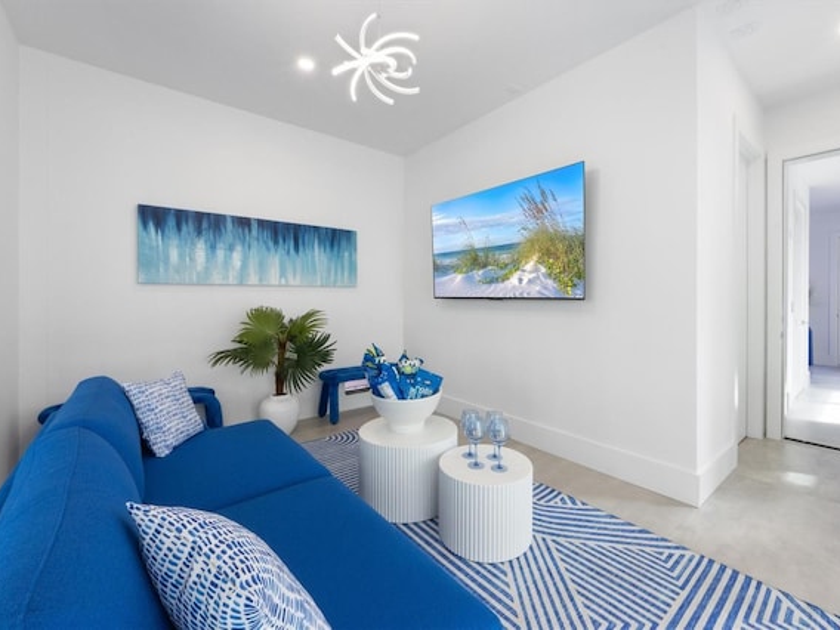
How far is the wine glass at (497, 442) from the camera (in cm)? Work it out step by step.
Edges: (497, 413), (497, 472)
Actual size ≈ 28.3 cm
Size in pixels = 472 - 413 = 59 px
Focal length ≈ 390 px
Depth = focal length * actual size / size in pixels = 390 * 28.3 / 59 = 187.1 cm
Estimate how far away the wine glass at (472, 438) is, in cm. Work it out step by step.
Edges: (470, 409), (474, 460)
Actual size ≈ 26.1 cm
Size in pixels = sqrt((474 - 470)^2 + (460 - 409)^2) = 51 px
Depth = focal length * actual size / size in pixels = 390 * 26.1 / 51 = 199.6 cm
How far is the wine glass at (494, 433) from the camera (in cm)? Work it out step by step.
Edges: (495, 411), (495, 460)
Actual size ≈ 24.7 cm
Size in pixels = 460 - 411 = 49 px
Depth = focal length * actual size / size in pixels = 390 * 24.7 / 49 = 196.6 cm
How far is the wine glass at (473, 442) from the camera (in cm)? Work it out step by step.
Edges: (472, 411), (474, 469)
Actual size ≈ 28.9 cm
Size in pixels = sqrt((474 - 472)^2 + (469 - 411)^2) = 58 px
Depth = focal length * actual size / size in pixels = 390 * 28.9 / 58 = 194.3 cm
